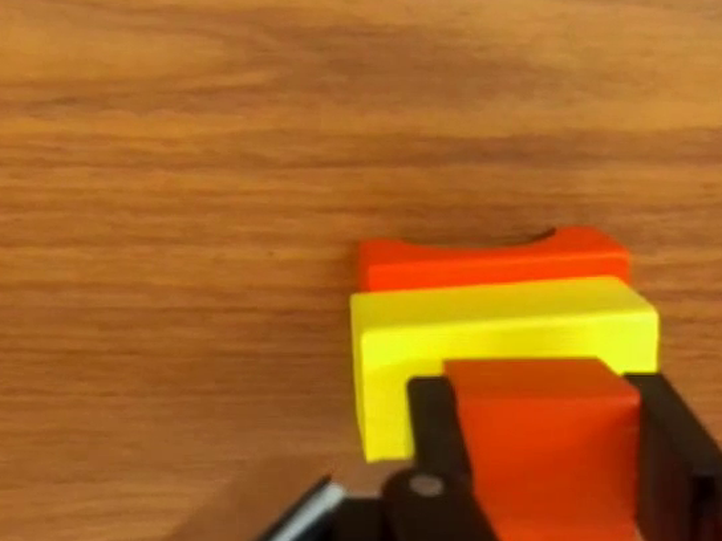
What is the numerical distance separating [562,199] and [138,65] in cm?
10.9

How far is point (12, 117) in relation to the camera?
0.236m

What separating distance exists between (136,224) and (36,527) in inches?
3.52

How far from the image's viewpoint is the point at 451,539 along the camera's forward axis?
0.109m

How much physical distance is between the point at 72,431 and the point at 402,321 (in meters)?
0.107

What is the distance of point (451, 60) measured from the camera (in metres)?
0.239

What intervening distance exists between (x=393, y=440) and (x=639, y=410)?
5.8 cm

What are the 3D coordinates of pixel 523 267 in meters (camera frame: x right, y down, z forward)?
(0.037, -0.001, 0.222)

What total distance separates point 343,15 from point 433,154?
0.040 m

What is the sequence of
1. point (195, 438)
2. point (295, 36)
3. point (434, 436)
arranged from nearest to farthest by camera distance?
point (434, 436), point (295, 36), point (195, 438)

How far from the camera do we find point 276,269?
0.817ft

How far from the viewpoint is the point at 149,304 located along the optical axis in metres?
0.249

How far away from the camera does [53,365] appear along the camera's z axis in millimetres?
252

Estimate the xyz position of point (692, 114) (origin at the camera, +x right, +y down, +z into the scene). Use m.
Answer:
(0.083, -0.039, 0.246)

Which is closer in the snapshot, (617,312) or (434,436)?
(434,436)

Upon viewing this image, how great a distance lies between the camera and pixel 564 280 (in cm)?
21.9

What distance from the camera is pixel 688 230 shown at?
253 mm

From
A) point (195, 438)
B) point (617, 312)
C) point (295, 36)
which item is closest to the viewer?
point (617, 312)

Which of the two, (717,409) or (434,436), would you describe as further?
(717,409)

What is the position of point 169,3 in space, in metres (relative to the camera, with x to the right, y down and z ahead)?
(-0.044, -0.062, 0.232)

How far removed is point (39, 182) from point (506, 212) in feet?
0.379

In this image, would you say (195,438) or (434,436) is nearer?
(434,436)

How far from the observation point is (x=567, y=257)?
0.734 feet
